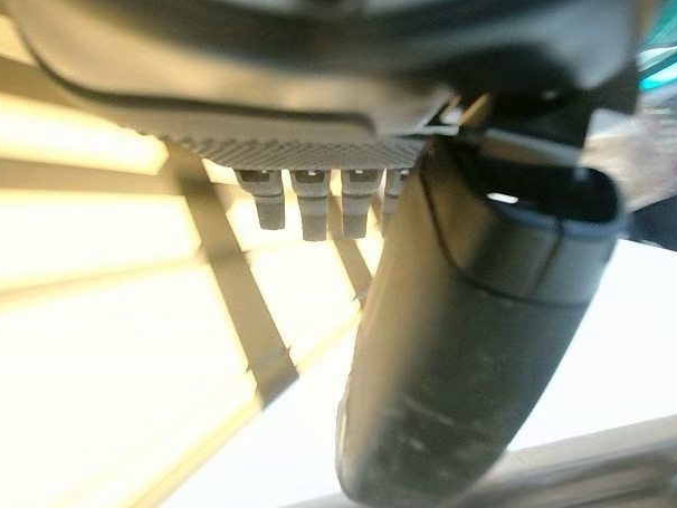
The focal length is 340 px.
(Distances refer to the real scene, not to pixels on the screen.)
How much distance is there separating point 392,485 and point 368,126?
79 millimetres

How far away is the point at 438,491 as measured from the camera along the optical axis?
78mm

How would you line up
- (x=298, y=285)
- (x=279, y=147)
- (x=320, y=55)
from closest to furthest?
(x=320, y=55) < (x=279, y=147) < (x=298, y=285)

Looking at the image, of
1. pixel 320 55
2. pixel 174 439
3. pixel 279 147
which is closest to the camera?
pixel 320 55

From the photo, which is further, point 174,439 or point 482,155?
point 174,439

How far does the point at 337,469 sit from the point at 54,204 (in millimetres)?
102

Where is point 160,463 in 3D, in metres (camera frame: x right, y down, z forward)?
(-0.052, 0.062, 0.099)

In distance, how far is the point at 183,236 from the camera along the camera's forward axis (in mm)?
108

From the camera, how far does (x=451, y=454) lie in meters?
0.07

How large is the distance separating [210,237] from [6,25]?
74 millimetres

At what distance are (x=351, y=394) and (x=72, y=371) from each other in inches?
2.93

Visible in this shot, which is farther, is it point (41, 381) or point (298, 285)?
point (298, 285)

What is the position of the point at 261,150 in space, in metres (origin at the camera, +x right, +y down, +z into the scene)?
(-0.017, -0.023, 0.076)

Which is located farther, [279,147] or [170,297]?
[170,297]

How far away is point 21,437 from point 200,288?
0.186ft

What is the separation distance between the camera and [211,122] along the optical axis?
65 millimetres

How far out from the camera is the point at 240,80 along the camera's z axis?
0.05 m

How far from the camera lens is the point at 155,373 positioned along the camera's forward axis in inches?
4.09

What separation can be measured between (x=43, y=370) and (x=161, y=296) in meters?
0.03

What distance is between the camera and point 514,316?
5.0 cm

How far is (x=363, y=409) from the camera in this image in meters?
0.07

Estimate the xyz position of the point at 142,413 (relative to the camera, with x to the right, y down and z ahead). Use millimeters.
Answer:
(-57, 47, 99)

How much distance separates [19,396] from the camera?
80 millimetres
